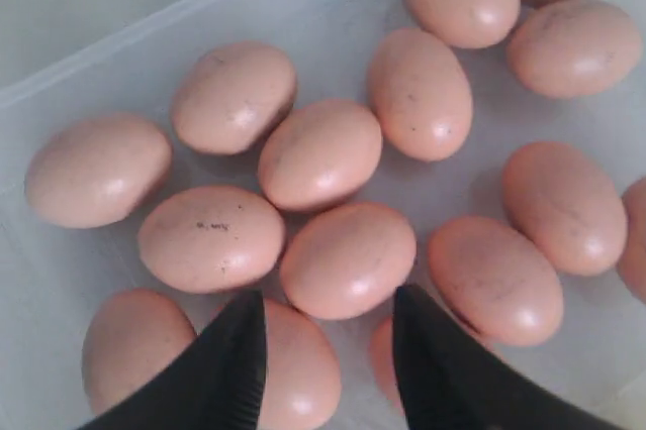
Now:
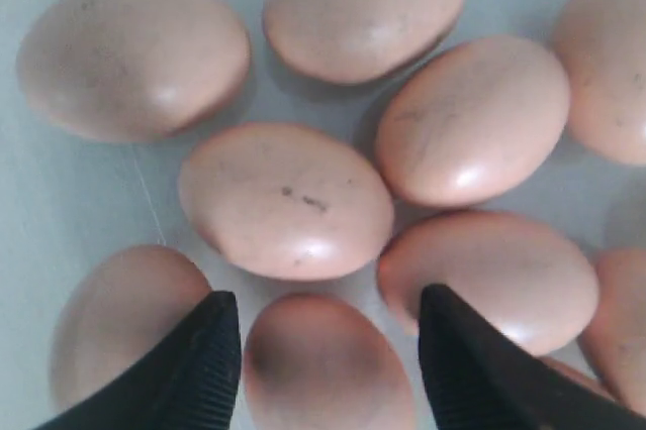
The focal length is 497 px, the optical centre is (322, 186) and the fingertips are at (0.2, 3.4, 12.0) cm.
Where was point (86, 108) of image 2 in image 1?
[71, 206]
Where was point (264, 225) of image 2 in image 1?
[190, 249]
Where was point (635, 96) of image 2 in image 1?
[414, 107]
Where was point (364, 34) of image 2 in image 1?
[228, 119]
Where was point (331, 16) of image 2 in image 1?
[204, 112]
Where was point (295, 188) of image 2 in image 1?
[205, 221]
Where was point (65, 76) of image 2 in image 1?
[55, 189]
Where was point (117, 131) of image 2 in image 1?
[93, 218]
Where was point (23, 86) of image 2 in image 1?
[30, 201]
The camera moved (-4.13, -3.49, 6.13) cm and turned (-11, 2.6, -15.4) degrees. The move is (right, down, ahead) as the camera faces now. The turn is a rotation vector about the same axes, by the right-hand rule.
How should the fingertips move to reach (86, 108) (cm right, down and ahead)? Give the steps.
Match in image 1: (71, 206)
Lens distortion: small
With the camera's turn undone = (71, 206) rotated by (11, -2.6, 15.4) degrees = (53, 36)
Shift in y = 36 − 108 = -72 px
Pixels from centre = 36 − 186 = -150 px
Depth = (focal length × move down − pixels from centre × move ahead) / shift = (497 × (-3.49) − (-150) × 6.13) / (-72) = (-1734.53 − (-919.5)) / (-72) = -815.03 / (-72) = 11.3 cm
Right of the camera = (x − centre x) × depth / focal length = (86 − 322) × 11.3 / 497 = -5.4 cm
Down from the camera = (y − centre y) × depth / focal length = (108 − 186) × 11.3 / 497 = -1.8 cm
Offset = (right, down, depth) − fingertips = (-5.4, -1.8, 11.3) − (0.2, 3.4, 12.0) = (-5.6, -5.2, -0.7) cm
Is that point where the fingertips would close? no
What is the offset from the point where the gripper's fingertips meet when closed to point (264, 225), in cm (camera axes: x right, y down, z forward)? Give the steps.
Match in image 1: (190, 249)
Lens distortion: small
With the camera's turn undone = (190, 249) rotated by (11, -2.6, 15.4) degrees = (166, 114)
Shift in y = 114 − 225 = -111 px
Pixels from centre = 114 − 186 = -72 px
Depth = (focal length × move down − pixels from centre × move ahead) / shift = (497 × (-3.49) − (-72) × 6.13) / (-111) = (-1734.53 − (-441.36)) / (-111) = -1293.17 / (-111) = 11.7 cm
Right of the camera = (x − centre x) × depth / focal length = (264 − 322) × 11.7 / 497 = -1.4 cm
Down from the camera = (y − centre y) × depth / focal length = (225 − 186) × 11.7 / 497 = 0.9 cm
Offset = (right, down, depth) − fingertips = (-1.4, 0.9, 11.7) − (0.2, 3.4, 12.0) = (-1.6, -2.5, -0.3) cm
Is that point where the fingertips would close? no
